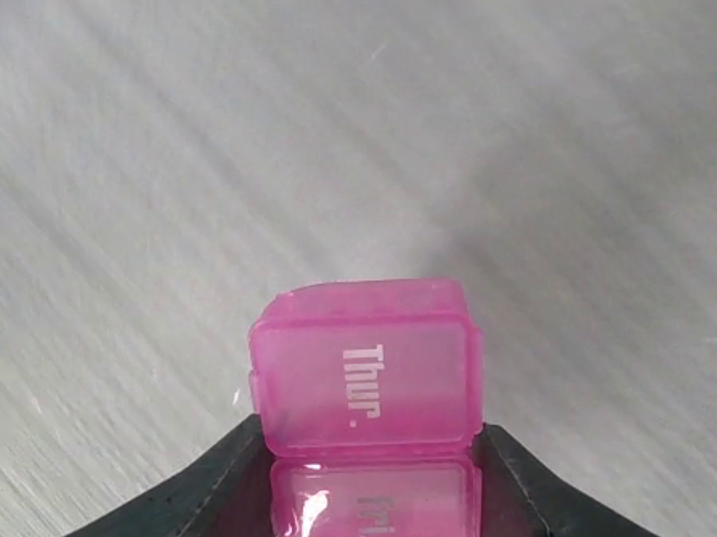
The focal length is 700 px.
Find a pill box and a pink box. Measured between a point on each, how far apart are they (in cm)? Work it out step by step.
Pill box: pixel (371, 515), depth ≈ 13.7 cm
Pink box: pixel (366, 347), depth ≈ 12.3 cm
Gap across the image ≈ 3.3 cm
Depth gap = 13.7 - 12.3 = 1.4 cm
Distance = √(gap across the image² + depth gap²) = √(3.3² + 1.4²) = 3.6 cm
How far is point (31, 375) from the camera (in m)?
0.27
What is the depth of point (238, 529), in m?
0.11
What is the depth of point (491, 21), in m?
0.21
